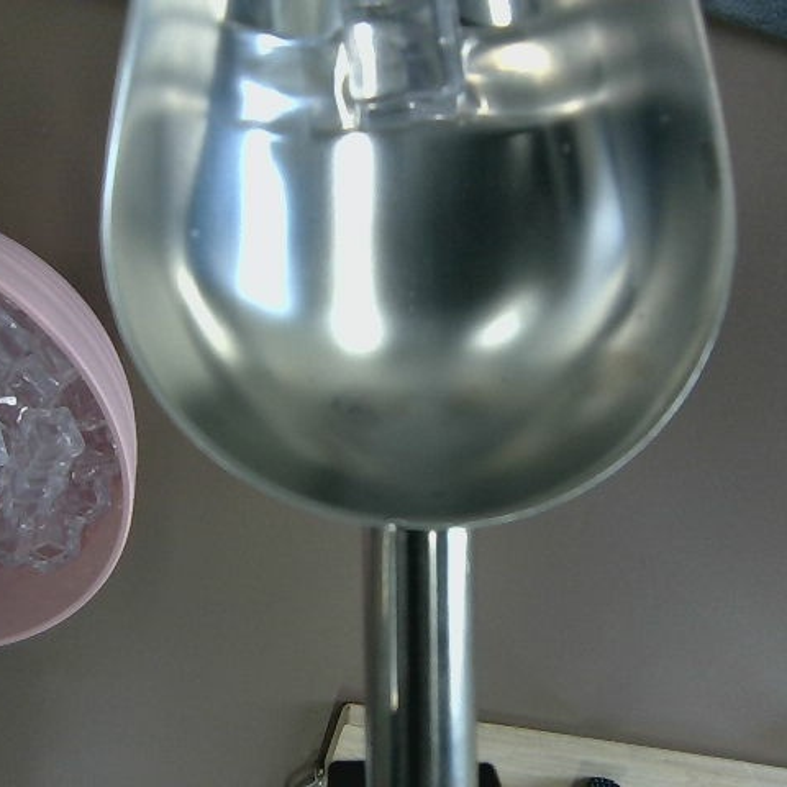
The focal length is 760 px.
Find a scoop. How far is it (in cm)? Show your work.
Location: (418, 238)
Edges: (156, 393), (684, 393)
Span in the image = 684 - 156 = 528 px
Real span ≈ 7.6 cm
Depth = focal length × real span / span in the image = 760 × 7.6 / 528 = 10.9 cm
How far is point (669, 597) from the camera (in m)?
0.443
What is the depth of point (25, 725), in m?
0.503
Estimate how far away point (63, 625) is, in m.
0.458
